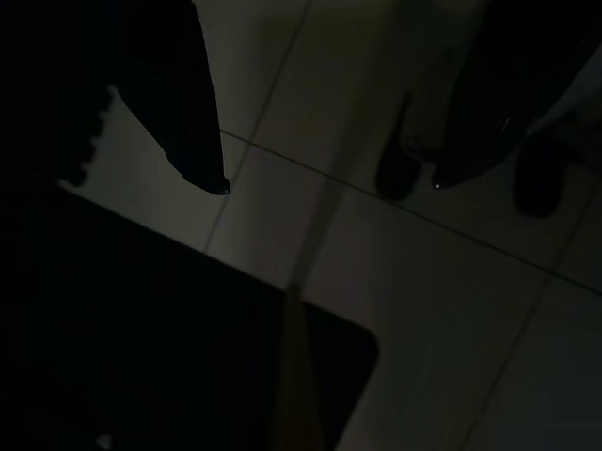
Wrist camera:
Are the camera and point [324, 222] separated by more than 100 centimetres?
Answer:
no
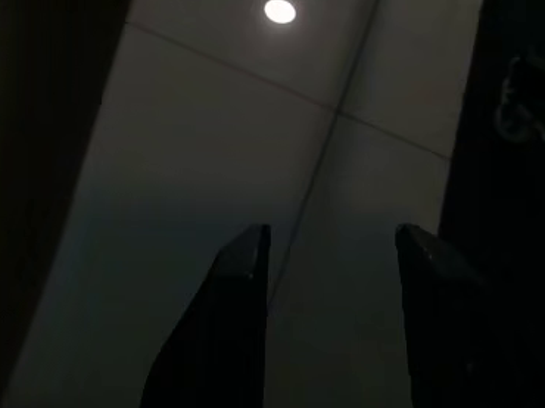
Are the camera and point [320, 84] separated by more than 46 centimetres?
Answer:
yes
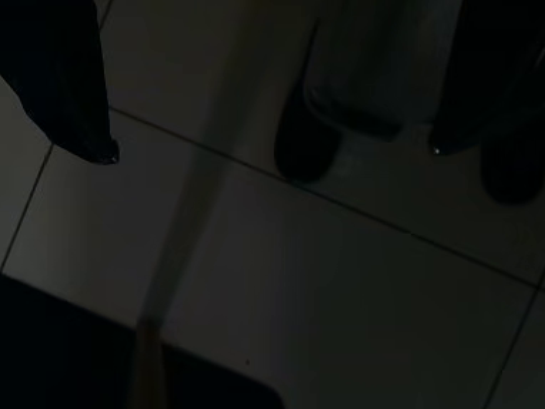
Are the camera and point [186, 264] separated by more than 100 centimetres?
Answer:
no
